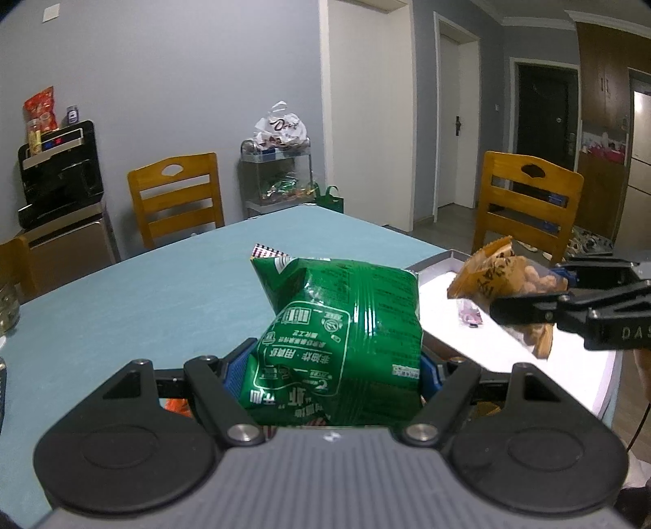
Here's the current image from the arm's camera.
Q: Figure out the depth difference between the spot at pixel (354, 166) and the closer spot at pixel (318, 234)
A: 151 cm.
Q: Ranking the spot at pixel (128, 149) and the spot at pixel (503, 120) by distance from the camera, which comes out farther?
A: The spot at pixel (503, 120).
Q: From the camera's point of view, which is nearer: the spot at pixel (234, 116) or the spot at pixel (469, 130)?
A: The spot at pixel (234, 116).
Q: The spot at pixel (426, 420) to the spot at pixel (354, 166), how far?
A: 223 cm.
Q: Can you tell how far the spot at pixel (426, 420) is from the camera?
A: 6 cm.
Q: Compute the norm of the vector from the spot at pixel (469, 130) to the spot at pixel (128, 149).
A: 315 cm.
